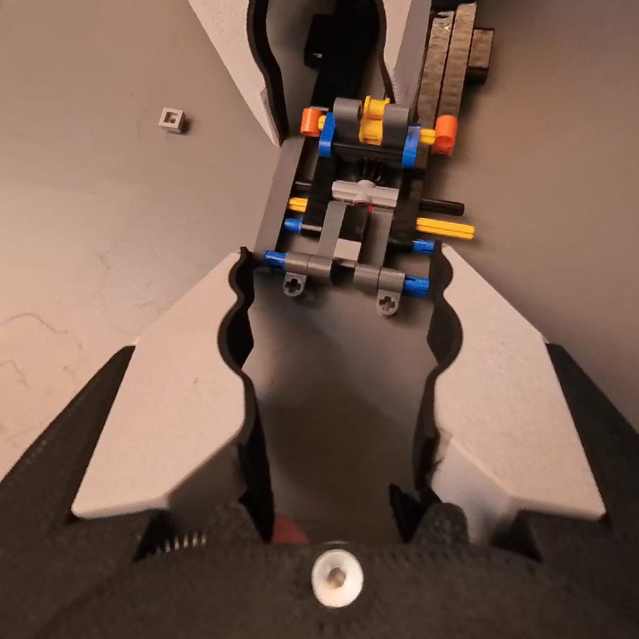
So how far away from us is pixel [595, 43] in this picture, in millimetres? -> approx. 155 mm
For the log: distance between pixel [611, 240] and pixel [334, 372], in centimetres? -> approx. 11.2 cm
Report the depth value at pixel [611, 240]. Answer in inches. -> approx. 5.7 in
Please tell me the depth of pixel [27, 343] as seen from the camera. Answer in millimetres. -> approx. 157 mm
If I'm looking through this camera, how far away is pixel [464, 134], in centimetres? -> approx. 15.4 cm
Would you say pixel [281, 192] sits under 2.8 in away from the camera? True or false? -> false
